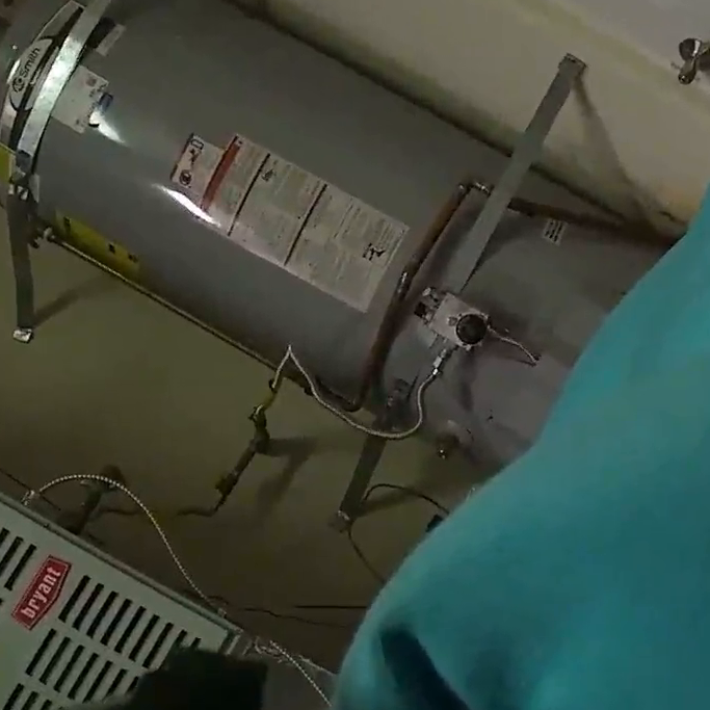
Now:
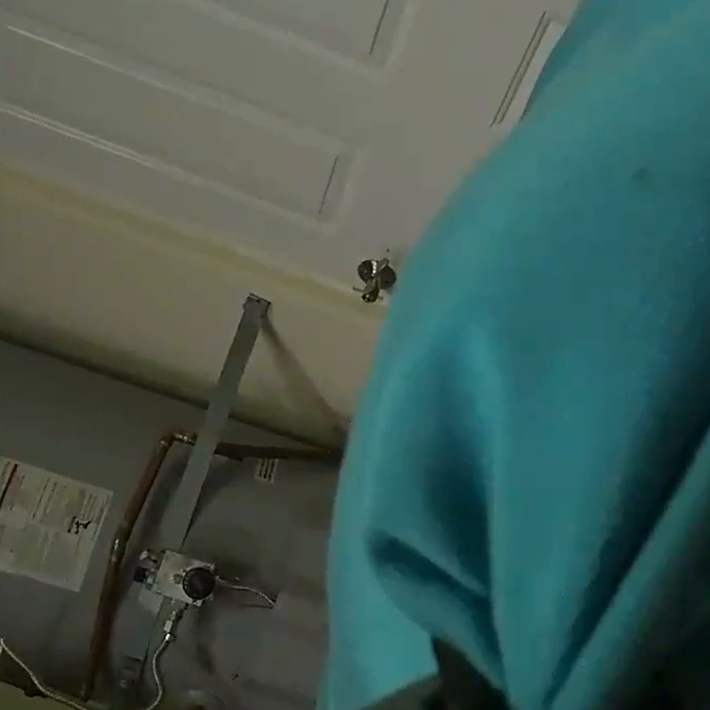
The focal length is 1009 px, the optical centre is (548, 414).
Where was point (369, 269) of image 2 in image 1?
[690, 48]
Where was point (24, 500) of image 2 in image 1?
[328, 220]
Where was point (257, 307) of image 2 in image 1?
[572, 67]
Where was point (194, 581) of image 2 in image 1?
[467, 326]
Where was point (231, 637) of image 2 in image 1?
[491, 382]
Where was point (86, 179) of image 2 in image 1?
out of view
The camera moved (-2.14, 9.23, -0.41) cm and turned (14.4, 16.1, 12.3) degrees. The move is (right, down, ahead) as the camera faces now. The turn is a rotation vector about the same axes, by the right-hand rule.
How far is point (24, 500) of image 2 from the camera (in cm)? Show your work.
Match in image 1: (328, 220)
Lens distortion: too large to triangulate
Depth ≈ 171.4 cm
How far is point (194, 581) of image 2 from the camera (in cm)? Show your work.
Match in image 1: (467, 326)
Lens distortion: small
With the camera's turn undone = (467, 326) rotated by (-14.4, -16.1, -12.3) degrees = (175, 637)
Parallax in y = 637 - 581 = 56 px
Pixels from centre = 637 - 414 = 223 px
Depth = (focal length · move down - pixels from centre · move ahead) / parallax = (1009 · 9.23 - 223 · (-0.41)) / 56 = (9313.07 - (-91.43)) / 56 = 9404.5 / 56 = 167.9 cm
